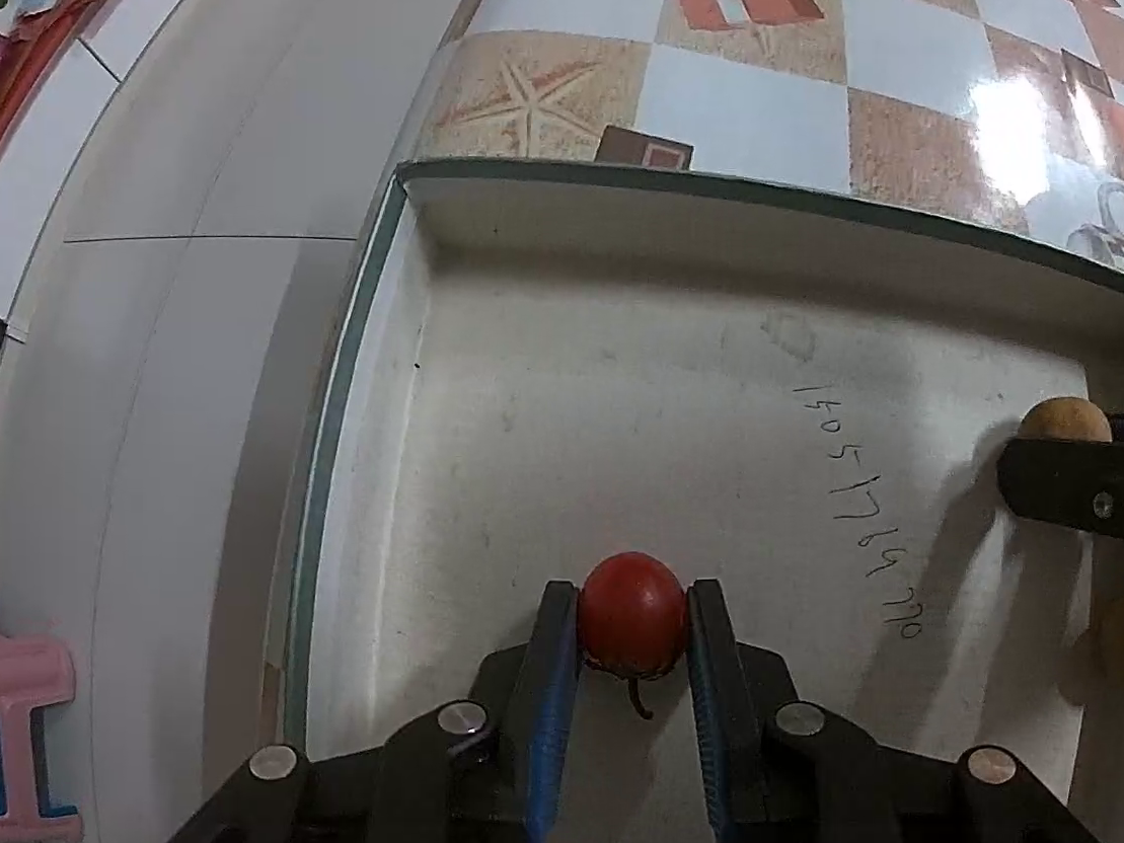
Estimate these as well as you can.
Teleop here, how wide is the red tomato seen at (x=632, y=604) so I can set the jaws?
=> It measures about 0.02 m.
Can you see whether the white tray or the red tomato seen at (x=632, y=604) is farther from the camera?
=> The white tray is farther.
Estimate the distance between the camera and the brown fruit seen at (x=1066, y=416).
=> 0.12 m or so.
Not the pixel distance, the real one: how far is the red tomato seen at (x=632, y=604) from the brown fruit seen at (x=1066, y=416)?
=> Estimated: 0.11 m.
